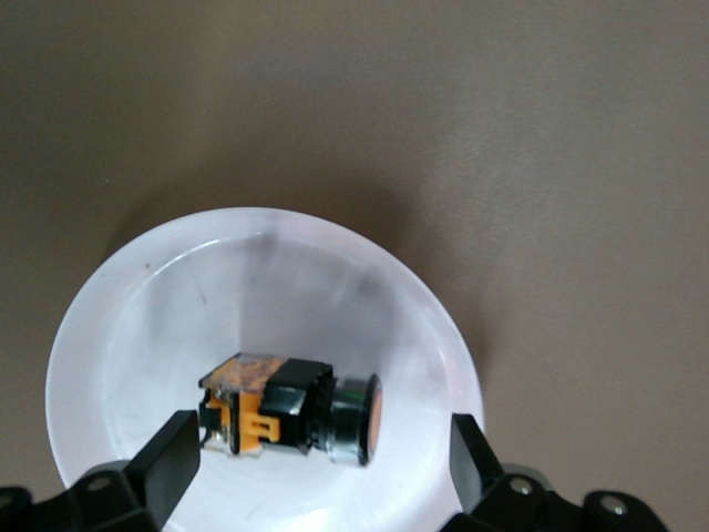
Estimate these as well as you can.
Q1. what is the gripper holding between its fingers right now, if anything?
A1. nothing, the fingers are open

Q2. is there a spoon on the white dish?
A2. no, there's no spoon on the dish.

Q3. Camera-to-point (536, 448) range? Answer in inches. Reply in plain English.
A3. I'd estimate 7.6 inches.

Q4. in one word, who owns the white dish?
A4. unknown

